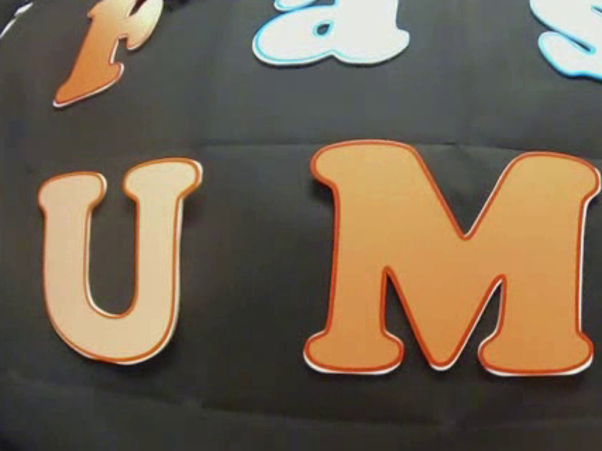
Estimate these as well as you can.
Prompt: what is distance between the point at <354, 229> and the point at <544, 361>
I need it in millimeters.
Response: 308 millimeters

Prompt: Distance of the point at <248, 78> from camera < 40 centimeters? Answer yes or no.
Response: no

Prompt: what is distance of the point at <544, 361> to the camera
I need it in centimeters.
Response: 47.8 centimeters

